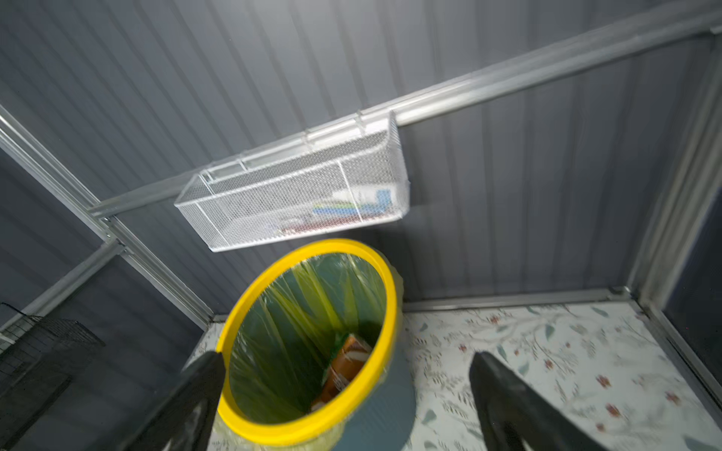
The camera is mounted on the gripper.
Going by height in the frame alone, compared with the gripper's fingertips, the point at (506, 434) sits lower.
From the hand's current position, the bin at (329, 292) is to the left.
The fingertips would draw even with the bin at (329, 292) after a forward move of 0.322 m.
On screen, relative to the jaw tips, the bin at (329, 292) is higher.
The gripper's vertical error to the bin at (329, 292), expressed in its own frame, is 0.254 m down.
